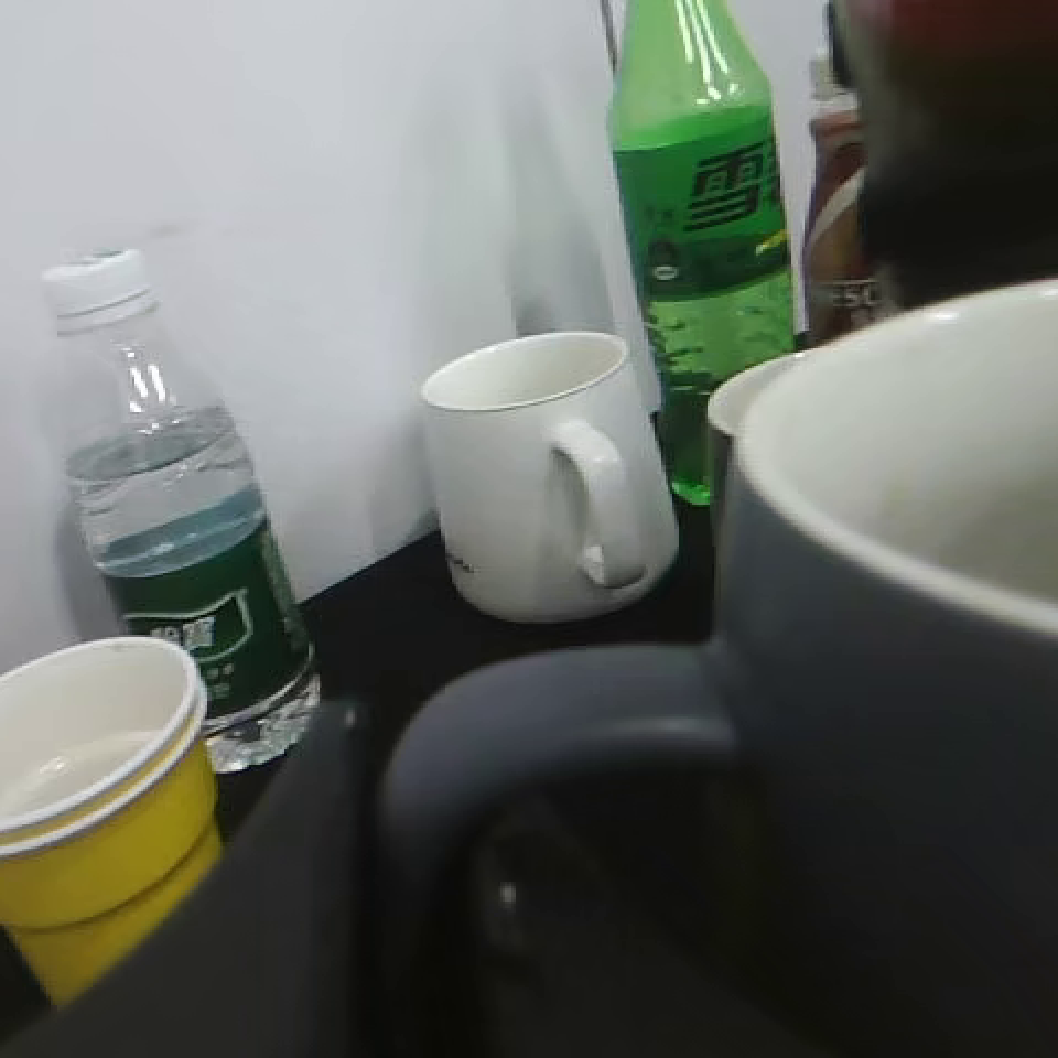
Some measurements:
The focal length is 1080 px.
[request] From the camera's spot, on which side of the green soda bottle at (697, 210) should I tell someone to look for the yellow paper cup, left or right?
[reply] left
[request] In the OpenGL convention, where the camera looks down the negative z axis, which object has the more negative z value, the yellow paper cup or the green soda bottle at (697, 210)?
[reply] the green soda bottle
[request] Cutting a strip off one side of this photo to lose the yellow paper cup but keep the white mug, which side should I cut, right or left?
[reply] left
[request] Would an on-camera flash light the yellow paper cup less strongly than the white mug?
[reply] no
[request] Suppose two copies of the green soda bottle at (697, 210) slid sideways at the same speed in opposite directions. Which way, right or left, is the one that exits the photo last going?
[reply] left
